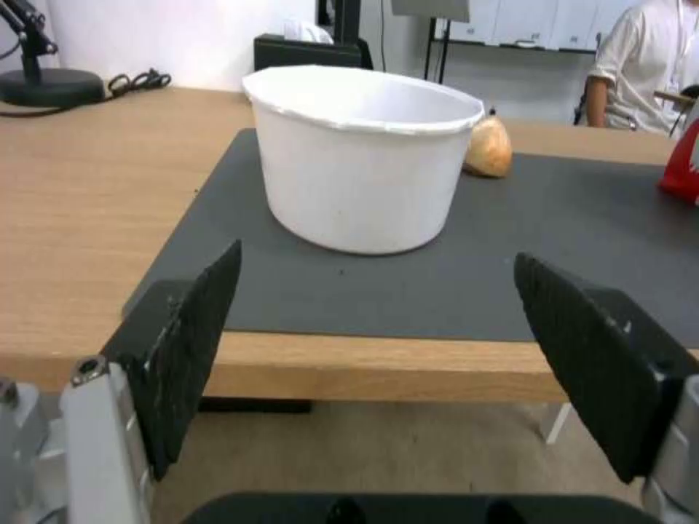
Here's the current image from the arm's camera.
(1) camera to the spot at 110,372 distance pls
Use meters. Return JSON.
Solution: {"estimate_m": 0.075}
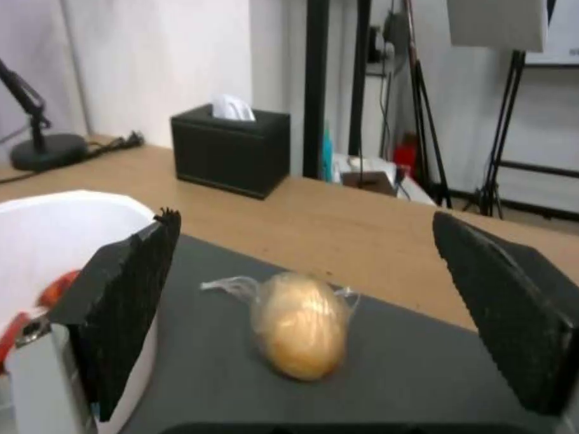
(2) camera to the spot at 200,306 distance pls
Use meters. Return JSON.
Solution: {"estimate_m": 0.347}
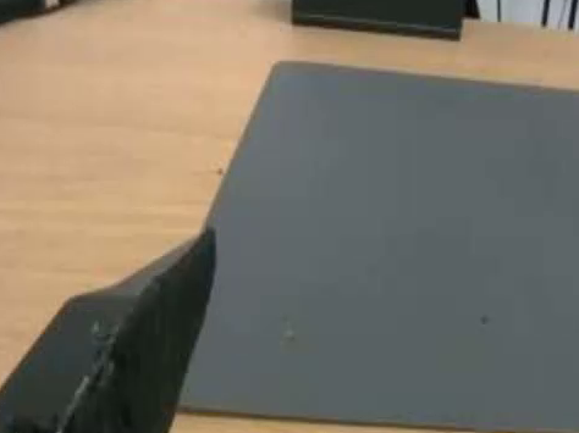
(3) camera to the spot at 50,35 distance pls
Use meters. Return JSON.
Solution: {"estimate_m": 0.639}
